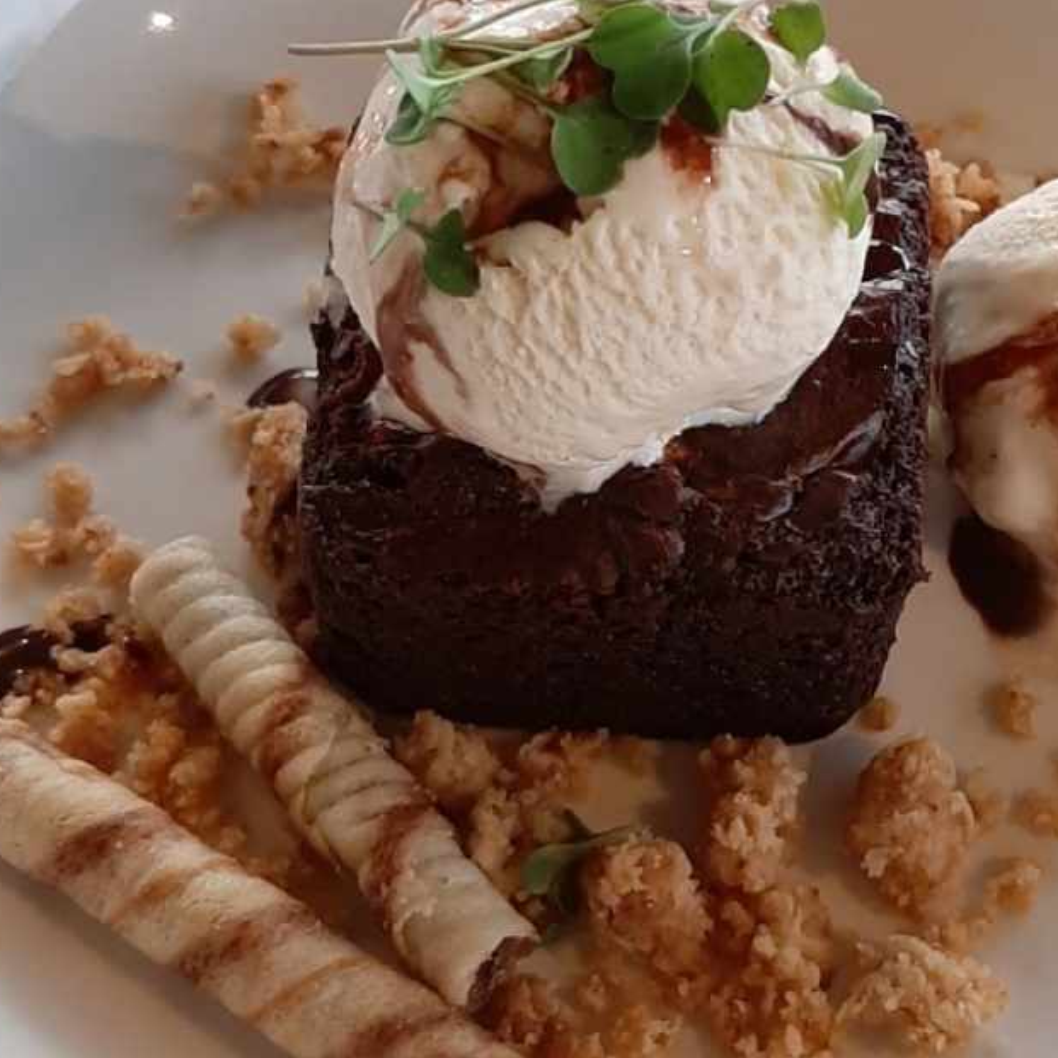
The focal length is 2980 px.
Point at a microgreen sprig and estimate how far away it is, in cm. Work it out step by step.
Location: (610, 45)
Edge pixels: (292, 45), (876, 137)
Size in pixels = √((876 - 292)² + (137 - 45)²) = 591 px
Real size ≈ 5.5 cm
Distance = focal length · real size / size in pixels = 2980 · 5.5 / 591 = 27.7 cm
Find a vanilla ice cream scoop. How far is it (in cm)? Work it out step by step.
Location: (598, 266)
Edge pixels: (345, 287), (864, 239)
Size in pixels = √((864 - 345)² + (287 - 239)²) = 521 px
Real size ≈ 4.9 cm
Distance = focal length · real size / size in pixels = 2980 · 4.9 / 521 = 28.0 cm
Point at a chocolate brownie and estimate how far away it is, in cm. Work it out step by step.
Location: (643, 547)
Edge pixels: (321, 629), (919, 464)
Size in pixels = √((919 - 321)² + (629 - 464)²) = 620 px
Real size ≈ 6.4 cm
Distance = focal length · real size / size in pixels = 2980 · 6.4 / 620 = 30.8 cm
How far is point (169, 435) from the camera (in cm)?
35.4
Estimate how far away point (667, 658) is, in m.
0.32
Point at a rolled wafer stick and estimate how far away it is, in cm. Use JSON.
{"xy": [275, 968], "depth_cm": 30.2}
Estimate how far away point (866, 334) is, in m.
0.31
